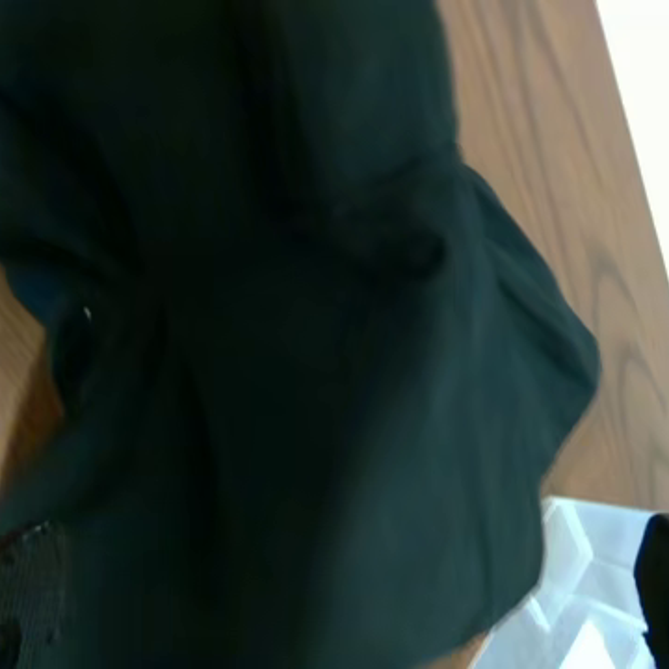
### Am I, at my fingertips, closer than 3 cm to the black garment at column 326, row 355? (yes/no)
No

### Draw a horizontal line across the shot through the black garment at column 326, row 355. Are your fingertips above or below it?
Below

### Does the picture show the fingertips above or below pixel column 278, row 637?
Above

